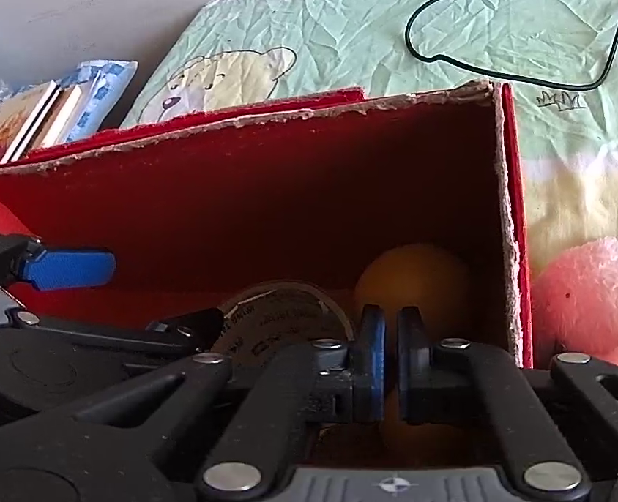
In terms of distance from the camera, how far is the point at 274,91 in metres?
0.369

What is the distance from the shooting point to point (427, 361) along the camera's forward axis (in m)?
0.098

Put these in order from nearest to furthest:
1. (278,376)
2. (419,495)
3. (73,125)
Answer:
(419,495), (278,376), (73,125)

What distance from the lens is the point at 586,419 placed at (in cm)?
7.0

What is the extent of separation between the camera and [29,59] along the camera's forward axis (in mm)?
632

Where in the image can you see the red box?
(279,215)

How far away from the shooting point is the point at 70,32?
22.92 inches

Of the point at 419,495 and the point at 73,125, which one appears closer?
the point at 419,495

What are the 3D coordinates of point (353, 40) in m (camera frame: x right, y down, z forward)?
(0.030, -0.152, 0.376)

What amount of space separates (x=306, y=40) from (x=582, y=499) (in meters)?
0.397

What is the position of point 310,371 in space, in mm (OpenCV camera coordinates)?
(0, 20, 90)

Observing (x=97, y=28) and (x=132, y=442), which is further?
(x=97, y=28)

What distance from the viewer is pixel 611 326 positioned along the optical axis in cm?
15.8

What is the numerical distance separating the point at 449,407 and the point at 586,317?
0.099m

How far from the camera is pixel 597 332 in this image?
16.0cm

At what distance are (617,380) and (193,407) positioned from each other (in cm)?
6.6

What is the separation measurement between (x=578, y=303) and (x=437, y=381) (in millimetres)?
102

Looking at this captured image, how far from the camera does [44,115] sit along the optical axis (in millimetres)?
473
